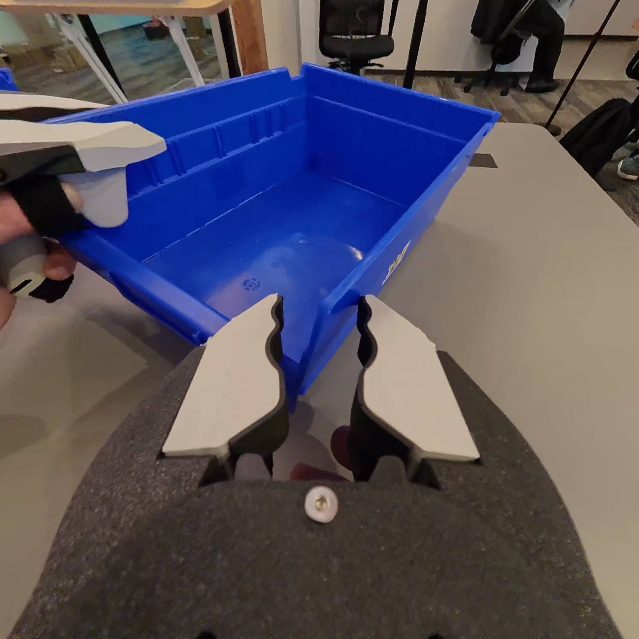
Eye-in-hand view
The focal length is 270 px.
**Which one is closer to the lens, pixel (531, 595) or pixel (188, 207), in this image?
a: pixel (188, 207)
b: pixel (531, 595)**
b

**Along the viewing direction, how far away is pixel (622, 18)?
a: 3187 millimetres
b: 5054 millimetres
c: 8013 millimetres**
a

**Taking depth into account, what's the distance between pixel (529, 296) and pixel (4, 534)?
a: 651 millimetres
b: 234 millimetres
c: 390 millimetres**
c

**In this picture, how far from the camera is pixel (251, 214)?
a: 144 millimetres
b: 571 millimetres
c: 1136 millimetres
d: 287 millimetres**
d

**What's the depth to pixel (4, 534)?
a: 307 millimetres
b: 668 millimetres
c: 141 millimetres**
c

